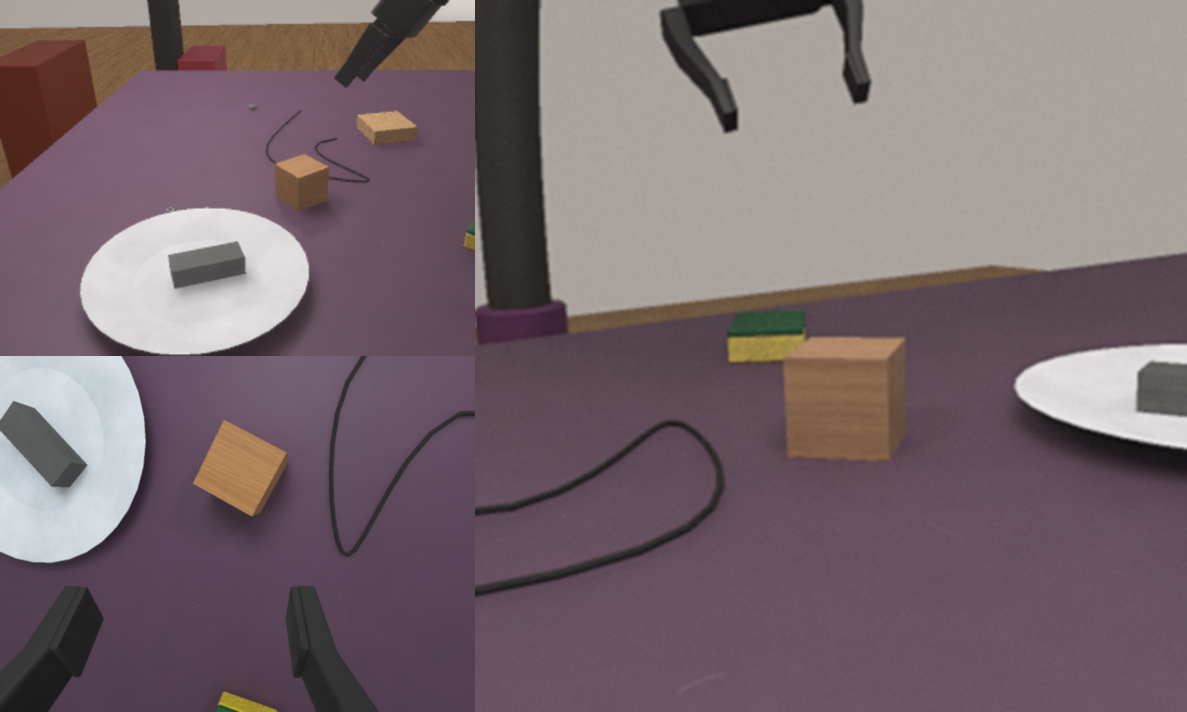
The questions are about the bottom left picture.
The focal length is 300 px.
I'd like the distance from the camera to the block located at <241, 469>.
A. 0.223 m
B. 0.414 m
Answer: A
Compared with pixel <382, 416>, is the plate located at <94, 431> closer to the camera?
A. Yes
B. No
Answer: B
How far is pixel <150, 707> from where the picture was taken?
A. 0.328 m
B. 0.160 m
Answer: A
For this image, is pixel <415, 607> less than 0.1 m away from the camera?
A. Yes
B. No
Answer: B
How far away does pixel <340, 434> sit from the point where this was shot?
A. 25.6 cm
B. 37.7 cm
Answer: A
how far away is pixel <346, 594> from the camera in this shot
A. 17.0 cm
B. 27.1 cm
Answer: B
